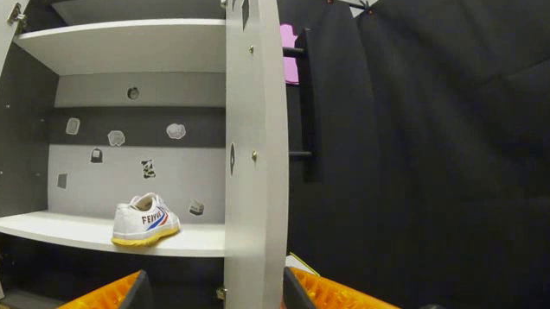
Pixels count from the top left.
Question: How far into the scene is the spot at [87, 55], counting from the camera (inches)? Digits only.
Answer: 20.2

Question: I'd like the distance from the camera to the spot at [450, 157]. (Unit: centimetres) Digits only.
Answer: 72.1

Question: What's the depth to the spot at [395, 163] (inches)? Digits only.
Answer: 36.1

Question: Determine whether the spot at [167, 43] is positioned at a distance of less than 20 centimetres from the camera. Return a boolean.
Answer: false

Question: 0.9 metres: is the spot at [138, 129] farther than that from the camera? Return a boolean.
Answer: false

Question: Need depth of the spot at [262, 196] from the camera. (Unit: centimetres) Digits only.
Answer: 17.7

